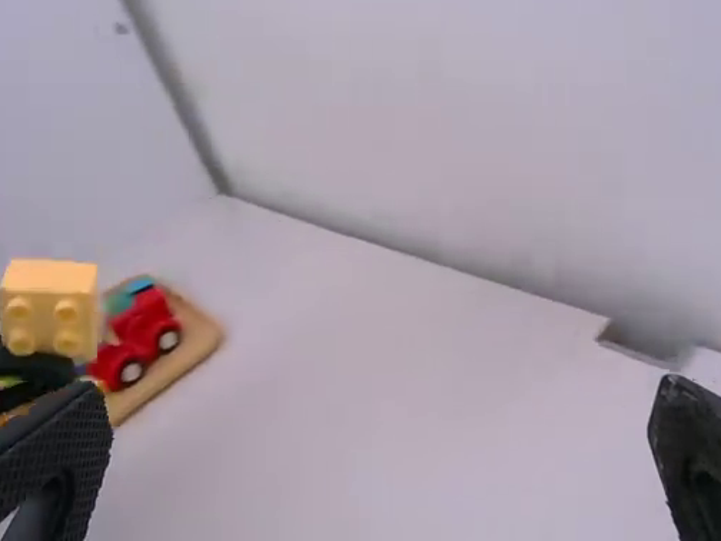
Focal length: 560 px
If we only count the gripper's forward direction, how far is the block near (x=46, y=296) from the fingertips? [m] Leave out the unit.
0.107
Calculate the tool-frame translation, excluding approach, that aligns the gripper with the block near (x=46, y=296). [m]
left: 0.128, then down: 0.054
